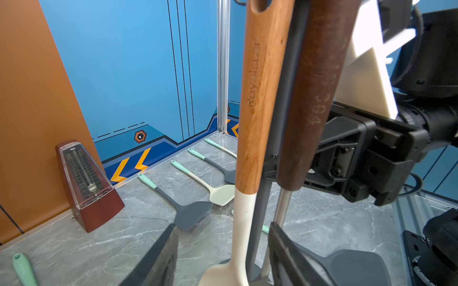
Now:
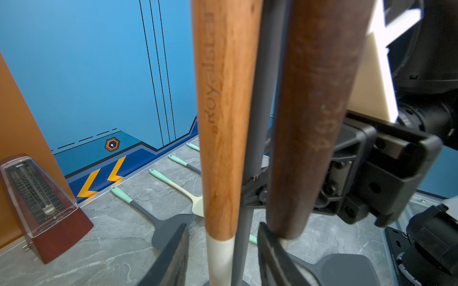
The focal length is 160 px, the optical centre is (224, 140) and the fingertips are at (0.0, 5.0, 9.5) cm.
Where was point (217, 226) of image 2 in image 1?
[245, 181]
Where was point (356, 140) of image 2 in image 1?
[357, 130]
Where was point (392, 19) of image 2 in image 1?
[389, 37]
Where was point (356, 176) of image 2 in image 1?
[359, 161]
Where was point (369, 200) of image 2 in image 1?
[370, 182]
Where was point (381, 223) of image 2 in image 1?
[379, 201]
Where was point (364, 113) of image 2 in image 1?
[368, 110]
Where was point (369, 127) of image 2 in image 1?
[370, 121]
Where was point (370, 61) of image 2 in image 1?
[372, 68]
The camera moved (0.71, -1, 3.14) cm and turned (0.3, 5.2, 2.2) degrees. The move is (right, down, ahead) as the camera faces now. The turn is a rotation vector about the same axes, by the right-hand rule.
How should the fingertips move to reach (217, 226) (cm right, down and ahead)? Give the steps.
In image 1: (245, 181)
Lens distortion: small
Corrected for the turn = (245, 181) rotated by (-0.3, -5.2, -2.2) degrees = (232, 181)
Parallax in y = 181 - 226 = -45 px
Pixels from centre = 181 - 140 = 41 px
Depth = (focal length * move down - pixels from centre * move ahead) / parallax = (160 * (-1) - 41 * 3.14) / (-45) = (-160 - 128.74) / (-45) = -288.74 / (-45) = 6.4 cm
Right of the camera ≈ -0.3 cm
Down from the camera ≈ 3.2 cm
From the fingertips = (right, down, depth) - fingertips = (-0.3, 3.2, 6.4) - (0.0, 5.0, 9.5) = (-0.3, -1.8, -3.1) cm
Is that point where the fingertips would close? no
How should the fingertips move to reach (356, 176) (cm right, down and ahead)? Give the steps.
In image 1: (359, 161)
Lens distortion: small
Corrected for the turn = (359, 161) rotated by (-0.3, -5.2, -2.2) degrees = (337, 156)
Parallax in y = 156 - 176 = -20 px
Pixels from centre = 156 - 140 = 16 px
Depth = (focal length * move down - pixels from centre * move ahead) / parallax = (160 * (-1) - 16 * 3.14) / (-20) = (-160 - 50.24) / (-20) = -210.24 / (-20) = 10.5 cm
Right of the camera ≈ 8.7 cm
Down from the camera ≈ 2.2 cm
From the fingertips = (right, down, depth) - fingertips = (8.7, 2.2, 10.5) - (0.0, 5.0, 9.5) = (8.7, -2.8, 1.0) cm
Is that point where the fingertips would close? no
